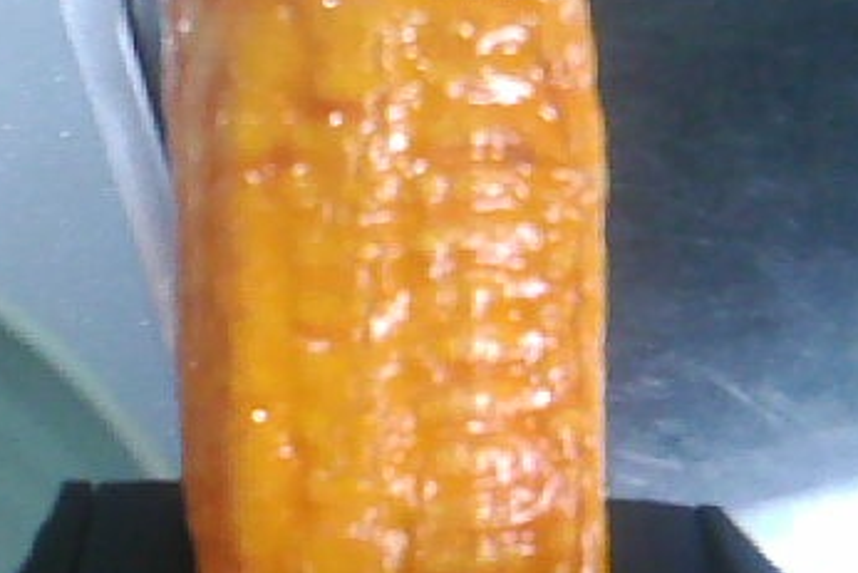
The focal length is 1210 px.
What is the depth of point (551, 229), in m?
0.093
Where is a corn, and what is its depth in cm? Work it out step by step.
Pixel: (383, 115)
Endpoints: (182, 362), (601, 362)
Span in pixels = 601 - 182 = 419 px
Physical span ≈ 3.2 cm
Depth = focal length * physical span / span in pixels = 1210 * 3.2 / 419 = 9.2 cm
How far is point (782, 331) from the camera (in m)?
0.180
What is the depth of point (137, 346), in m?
0.195
